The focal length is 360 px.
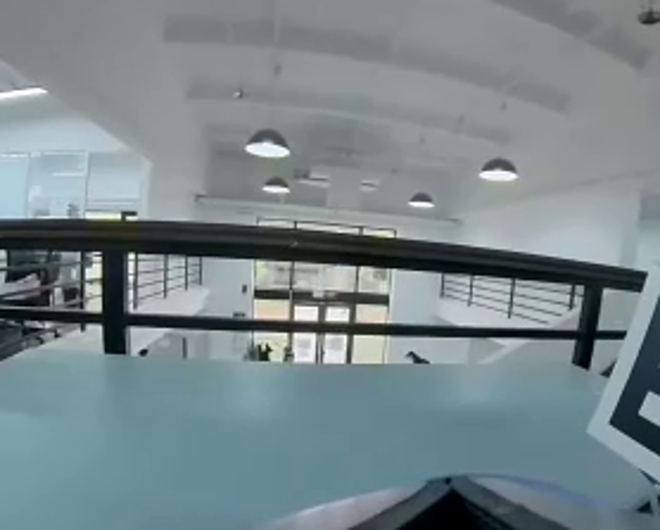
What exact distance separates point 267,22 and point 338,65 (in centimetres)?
113.4

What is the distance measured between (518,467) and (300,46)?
4927mm

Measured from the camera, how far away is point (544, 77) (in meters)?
4.01

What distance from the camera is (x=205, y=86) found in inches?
201.83

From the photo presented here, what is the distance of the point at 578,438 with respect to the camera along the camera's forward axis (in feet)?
1.23

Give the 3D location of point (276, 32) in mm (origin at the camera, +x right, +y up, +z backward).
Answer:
(-683, 2832, -3983)

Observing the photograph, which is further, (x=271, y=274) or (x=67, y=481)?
(x=271, y=274)

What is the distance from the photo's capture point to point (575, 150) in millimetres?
4418

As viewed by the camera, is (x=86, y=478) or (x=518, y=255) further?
(x=518, y=255)

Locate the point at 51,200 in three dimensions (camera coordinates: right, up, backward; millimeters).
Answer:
(-4279, 1055, -4788)

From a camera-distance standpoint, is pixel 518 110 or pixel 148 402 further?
pixel 518 110

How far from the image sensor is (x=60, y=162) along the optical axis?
4.72m

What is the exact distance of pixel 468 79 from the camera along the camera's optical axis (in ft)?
14.57

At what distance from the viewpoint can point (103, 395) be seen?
1.441ft

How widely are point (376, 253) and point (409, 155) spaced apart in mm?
6183

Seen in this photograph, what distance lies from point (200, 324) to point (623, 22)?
4.74m

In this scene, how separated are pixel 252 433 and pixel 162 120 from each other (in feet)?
17.69

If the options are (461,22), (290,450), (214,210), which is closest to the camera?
(290,450)

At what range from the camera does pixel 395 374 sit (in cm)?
64.4

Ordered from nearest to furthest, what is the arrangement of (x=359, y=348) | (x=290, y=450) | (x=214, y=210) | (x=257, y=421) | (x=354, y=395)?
(x=290, y=450), (x=257, y=421), (x=354, y=395), (x=214, y=210), (x=359, y=348)

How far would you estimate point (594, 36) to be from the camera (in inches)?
119.42

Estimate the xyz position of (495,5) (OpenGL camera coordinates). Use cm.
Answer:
(166.2, 279.5, -312.3)

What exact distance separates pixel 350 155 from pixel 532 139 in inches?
128.55
